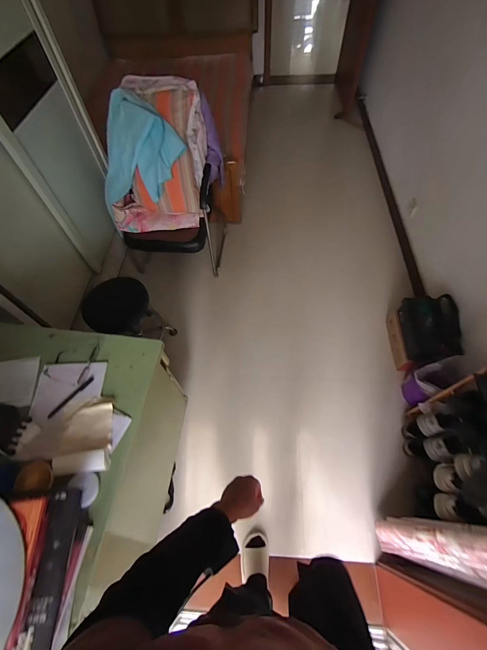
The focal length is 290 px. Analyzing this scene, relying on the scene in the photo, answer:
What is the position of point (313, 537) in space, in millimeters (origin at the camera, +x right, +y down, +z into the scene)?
(297, 901, 1249)

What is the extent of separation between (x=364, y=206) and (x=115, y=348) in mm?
2342

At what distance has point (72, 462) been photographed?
2.364ft

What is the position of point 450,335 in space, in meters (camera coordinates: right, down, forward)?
(1.004, 0.052, 1.425)

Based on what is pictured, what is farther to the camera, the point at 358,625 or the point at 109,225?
the point at 109,225

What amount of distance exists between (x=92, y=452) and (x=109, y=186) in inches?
53.62

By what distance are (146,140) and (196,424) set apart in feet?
4.503

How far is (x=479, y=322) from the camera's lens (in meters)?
1.299

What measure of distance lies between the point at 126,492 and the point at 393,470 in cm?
113.9

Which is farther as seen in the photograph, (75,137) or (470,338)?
(75,137)

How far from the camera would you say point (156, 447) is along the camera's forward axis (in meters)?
1.028

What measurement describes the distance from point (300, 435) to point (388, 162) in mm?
2137

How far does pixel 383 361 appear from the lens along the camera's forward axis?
1.569m

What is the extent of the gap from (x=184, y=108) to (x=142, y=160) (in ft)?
1.012

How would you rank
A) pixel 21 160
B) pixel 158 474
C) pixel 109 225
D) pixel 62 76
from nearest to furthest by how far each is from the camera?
pixel 158 474 → pixel 21 160 → pixel 62 76 → pixel 109 225

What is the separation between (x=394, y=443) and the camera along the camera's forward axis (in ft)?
4.487

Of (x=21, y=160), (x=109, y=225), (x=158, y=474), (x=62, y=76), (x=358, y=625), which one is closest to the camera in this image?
(x=358, y=625)

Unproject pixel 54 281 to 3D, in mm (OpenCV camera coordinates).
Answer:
(-1029, -235, 1599)

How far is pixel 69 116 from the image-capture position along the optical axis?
1.528 metres

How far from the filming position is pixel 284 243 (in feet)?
7.044

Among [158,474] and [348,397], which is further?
[348,397]

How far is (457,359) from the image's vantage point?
1.355 metres

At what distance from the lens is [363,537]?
4.045 feet
